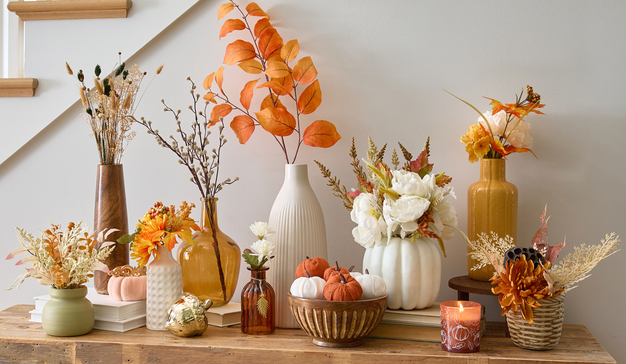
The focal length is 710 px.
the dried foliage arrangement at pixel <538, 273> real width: 26.4 cm
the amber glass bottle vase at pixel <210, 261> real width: 12.8 cm
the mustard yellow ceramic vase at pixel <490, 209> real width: 10.0 cm
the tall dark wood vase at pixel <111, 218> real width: 7.1 cm
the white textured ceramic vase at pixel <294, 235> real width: 11.0 cm
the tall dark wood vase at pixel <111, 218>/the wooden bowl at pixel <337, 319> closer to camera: The wooden bowl
